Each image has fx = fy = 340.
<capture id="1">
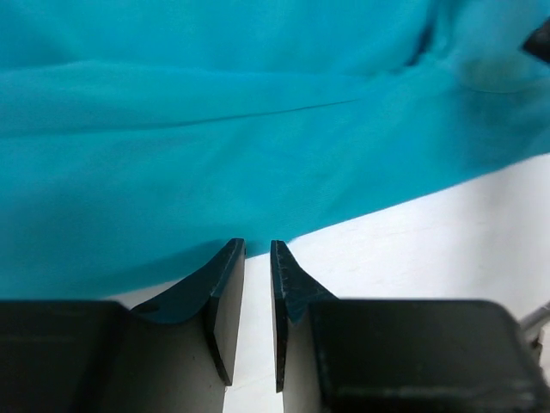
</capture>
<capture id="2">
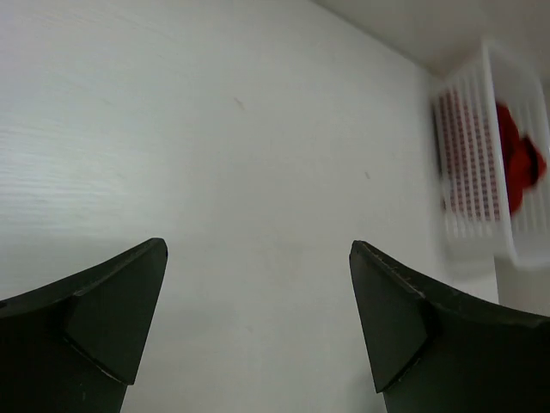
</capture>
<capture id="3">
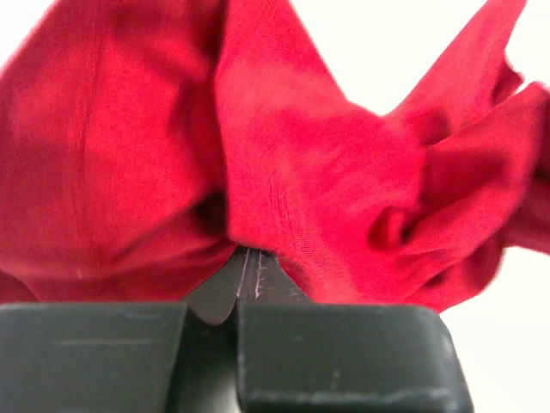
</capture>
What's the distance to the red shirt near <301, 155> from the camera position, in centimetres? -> Approximately 15.6 centimetres.
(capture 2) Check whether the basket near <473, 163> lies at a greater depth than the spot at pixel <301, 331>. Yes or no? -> Yes.
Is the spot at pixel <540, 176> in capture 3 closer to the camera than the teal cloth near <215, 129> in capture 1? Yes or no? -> No.
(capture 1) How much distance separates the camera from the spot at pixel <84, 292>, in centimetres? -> Approximately 14.5 centimetres.
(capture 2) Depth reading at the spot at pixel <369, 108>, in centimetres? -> Approximately 47.5 centimetres.
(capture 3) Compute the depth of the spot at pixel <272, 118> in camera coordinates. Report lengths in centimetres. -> Approximately 14.3 centimetres.
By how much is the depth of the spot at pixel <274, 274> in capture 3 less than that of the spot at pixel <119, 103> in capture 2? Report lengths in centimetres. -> 16.9 centimetres.
